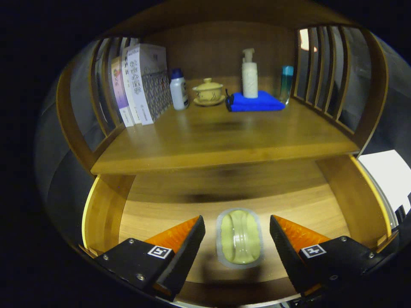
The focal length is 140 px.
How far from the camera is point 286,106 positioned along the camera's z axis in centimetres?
32.2

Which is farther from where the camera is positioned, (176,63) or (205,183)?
(176,63)

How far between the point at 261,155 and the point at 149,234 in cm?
26.5

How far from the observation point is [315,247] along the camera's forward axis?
1.78 inches

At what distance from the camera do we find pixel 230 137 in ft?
0.732

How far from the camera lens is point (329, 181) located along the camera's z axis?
0.723 feet

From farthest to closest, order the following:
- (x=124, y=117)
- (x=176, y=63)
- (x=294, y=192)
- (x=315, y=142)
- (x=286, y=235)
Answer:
(x=176, y=63) > (x=124, y=117) > (x=294, y=192) > (x=315, y=142) > (x=286, y=235)

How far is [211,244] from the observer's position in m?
0.191

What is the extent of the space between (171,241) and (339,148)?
27.9cm

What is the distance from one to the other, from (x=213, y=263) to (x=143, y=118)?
37.4cm

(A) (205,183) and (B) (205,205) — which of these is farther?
(A) (205,183)

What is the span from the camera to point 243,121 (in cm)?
26.5

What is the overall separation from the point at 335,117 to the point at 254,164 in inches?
10.15

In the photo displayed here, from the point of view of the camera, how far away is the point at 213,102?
34.6 centimetres

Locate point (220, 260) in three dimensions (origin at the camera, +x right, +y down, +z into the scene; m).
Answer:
(0.010, 0.195, 0.162)

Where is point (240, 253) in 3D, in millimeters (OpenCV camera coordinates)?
(39, 159, 144)

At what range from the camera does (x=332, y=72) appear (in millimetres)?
159
